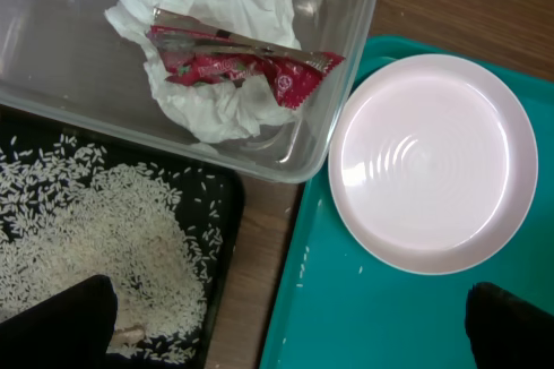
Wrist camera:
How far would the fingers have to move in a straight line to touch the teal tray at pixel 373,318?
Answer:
Around 10.4 inches.
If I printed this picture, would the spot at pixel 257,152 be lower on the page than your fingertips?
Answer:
No.
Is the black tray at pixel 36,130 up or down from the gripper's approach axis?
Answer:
Down.
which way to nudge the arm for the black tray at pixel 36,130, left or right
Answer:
Left.
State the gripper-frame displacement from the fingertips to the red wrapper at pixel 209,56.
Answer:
Left by 2.2 inches, up by 1.1 inches, forward by 7.4 inches.
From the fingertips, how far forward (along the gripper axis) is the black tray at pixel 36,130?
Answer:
Around 8.1 inches.
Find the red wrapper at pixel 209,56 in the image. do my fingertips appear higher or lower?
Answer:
Lower.
